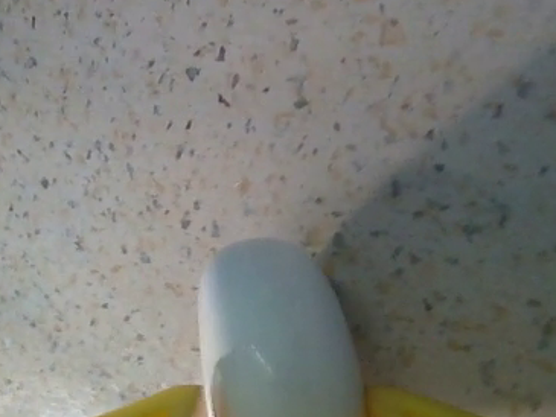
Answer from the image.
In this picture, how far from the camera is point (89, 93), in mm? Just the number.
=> 161
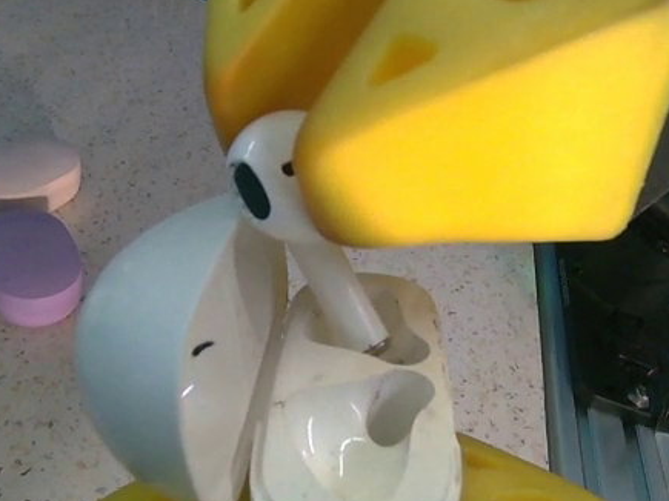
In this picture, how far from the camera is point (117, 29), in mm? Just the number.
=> 496
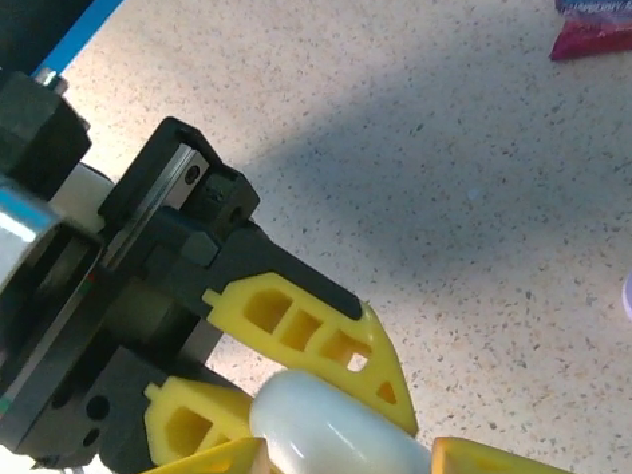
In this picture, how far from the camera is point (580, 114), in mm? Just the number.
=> 309
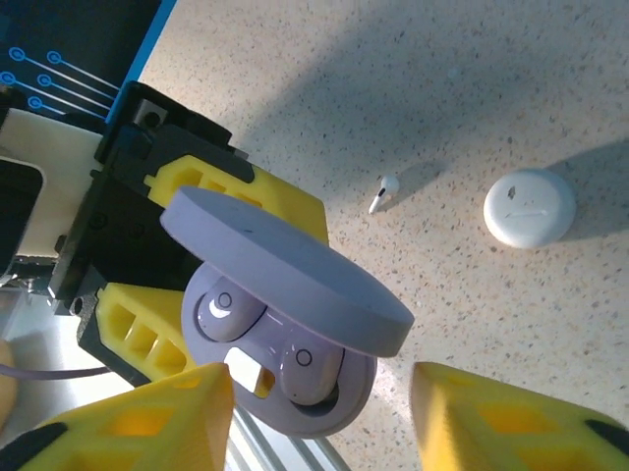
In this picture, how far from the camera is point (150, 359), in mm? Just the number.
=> 121
